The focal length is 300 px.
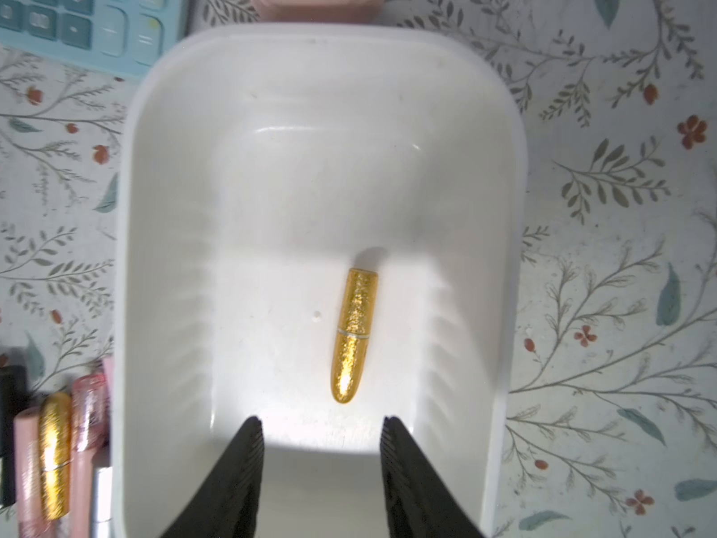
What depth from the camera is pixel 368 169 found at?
0.182m

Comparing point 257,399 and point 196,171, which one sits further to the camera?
point 257,399

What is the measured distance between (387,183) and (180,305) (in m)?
0.135

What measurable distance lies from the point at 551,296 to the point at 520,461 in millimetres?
101

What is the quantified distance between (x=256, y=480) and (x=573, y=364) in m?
0.202

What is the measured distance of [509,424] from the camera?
0.675 feet

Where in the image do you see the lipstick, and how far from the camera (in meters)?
(352,335), 0.176 meters

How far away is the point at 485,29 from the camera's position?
188 millimetres

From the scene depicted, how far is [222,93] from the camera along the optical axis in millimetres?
143

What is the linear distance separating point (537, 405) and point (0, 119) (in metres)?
0.387

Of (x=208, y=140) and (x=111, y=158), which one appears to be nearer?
(x=208, y=140)

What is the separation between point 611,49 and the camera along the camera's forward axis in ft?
0.633

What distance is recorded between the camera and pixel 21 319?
0.181m

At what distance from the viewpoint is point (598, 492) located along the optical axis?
0.212 metres

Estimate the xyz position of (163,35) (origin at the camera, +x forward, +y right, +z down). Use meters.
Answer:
(0.160, -0.113, -0.125)

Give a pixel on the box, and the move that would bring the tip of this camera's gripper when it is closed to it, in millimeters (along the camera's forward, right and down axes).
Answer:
[170, 210], offset (45, -84, -76)

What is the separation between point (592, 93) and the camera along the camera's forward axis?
194 mm

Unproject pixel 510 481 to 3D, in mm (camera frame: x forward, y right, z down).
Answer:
(209, 96, 127)
